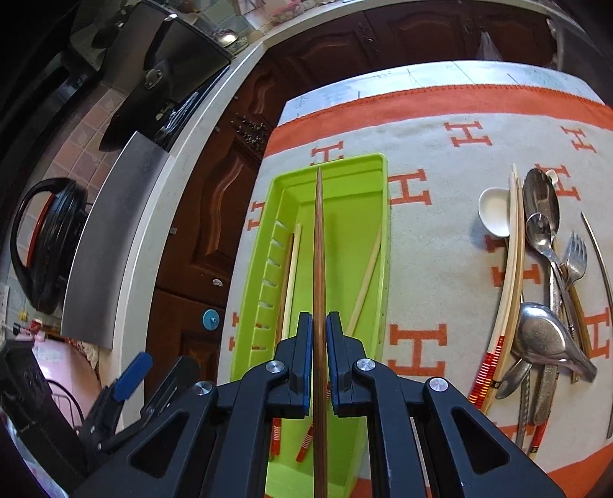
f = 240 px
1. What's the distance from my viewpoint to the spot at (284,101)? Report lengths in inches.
Estimated at 25.0in.
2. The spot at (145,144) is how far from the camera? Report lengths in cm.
I'd say 29.2cm.
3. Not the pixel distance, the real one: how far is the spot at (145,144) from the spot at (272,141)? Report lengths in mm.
approx 236mm
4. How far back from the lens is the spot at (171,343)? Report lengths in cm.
The depth is 29.5cm.
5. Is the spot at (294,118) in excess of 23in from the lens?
no
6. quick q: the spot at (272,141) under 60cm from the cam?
yes
